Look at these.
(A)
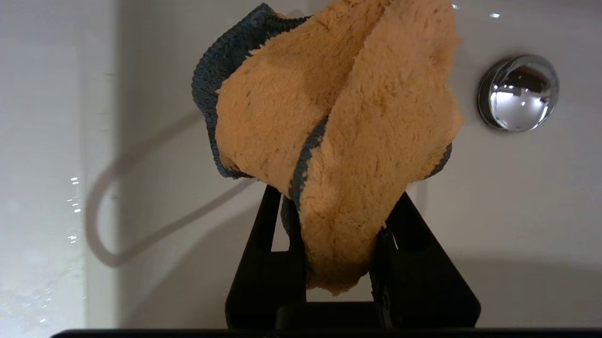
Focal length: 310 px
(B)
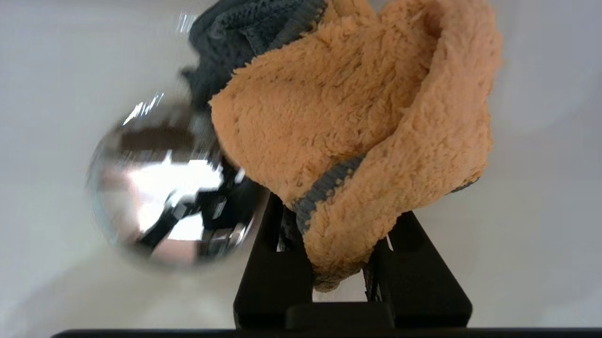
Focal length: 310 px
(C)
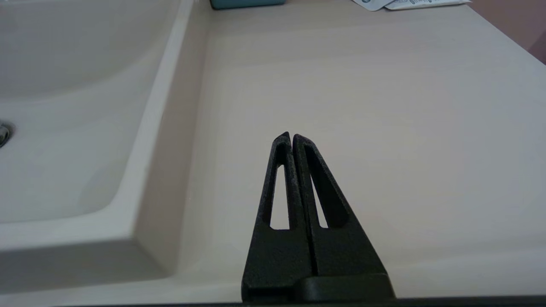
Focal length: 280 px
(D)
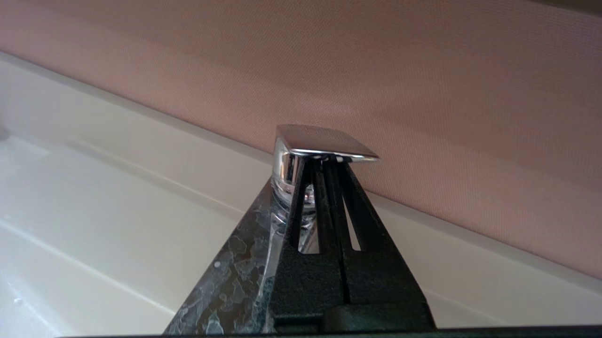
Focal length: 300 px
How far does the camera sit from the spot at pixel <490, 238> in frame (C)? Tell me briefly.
The depth is 18.8 centimetres.
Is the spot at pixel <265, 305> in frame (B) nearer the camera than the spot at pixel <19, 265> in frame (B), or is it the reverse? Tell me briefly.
That's the spot at pixel <265, 305> in frame (B).
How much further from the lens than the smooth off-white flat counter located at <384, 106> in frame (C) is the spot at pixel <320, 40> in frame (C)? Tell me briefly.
It's 8.4 centimetres farther away.
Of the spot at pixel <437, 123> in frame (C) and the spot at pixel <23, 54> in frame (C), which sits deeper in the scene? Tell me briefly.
Probably the spot at pixel <23, 54> in frame (C).
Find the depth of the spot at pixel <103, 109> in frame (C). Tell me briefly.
I'd say 35.7 centimetres.
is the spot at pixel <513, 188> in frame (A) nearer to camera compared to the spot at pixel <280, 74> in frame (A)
no
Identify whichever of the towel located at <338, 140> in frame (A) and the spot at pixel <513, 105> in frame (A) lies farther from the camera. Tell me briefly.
It's the spot at pixel <513, 105> in frame (A).
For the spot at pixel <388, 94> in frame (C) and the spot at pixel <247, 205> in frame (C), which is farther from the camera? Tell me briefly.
It would be the spot at pixel <388, 94> in frame (C).
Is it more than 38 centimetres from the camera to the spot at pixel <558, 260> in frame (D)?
no
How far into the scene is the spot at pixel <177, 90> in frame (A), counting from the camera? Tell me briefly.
I'd estimate 20.2 centimetres.
